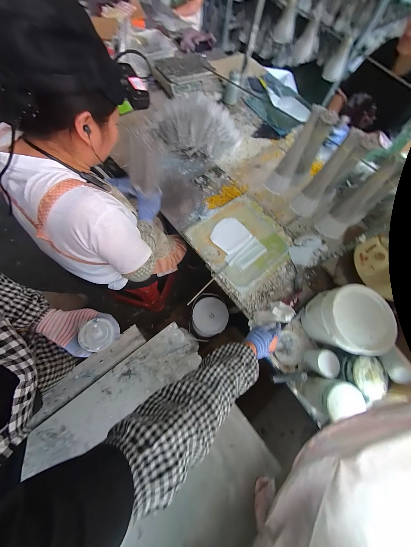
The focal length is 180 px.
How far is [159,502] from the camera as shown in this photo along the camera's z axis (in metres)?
0.221

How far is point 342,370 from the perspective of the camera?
0.549 metres

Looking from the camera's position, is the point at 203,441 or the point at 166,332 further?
the point at 166,332

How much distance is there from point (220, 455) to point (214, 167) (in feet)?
3.740

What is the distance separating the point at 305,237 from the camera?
0.770 meters

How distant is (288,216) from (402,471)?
0.844 metres

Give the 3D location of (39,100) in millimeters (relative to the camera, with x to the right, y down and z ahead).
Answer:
(-279, -291, 304)

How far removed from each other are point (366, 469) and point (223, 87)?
1731 mm

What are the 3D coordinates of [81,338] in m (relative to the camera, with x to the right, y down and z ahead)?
(-0.217, 0.114, 0.317)

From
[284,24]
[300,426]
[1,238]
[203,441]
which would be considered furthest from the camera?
[1,238]

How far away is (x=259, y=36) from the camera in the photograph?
1689 mm

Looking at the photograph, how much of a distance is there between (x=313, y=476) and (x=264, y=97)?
1697mm

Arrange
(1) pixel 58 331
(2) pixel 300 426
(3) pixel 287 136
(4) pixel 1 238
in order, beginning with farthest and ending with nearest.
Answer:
(4) pixel 1 238
(3) pixel 287 136
(2) pixel 300 426
(1) pixel 58 331

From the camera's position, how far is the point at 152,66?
100.1 cm

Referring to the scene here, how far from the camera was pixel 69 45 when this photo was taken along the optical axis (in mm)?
276

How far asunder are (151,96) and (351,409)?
5.179 feet

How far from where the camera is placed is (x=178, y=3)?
1307 mm

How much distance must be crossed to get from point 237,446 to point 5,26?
0.959 metres

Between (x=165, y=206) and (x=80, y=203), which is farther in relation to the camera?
(x=165, y=206)

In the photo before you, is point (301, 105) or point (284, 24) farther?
point (301, 105)

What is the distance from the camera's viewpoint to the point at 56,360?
1.654 ft

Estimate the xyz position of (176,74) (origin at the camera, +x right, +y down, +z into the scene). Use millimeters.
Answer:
(-151, -1019, 926)

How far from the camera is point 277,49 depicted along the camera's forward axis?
5.607ft
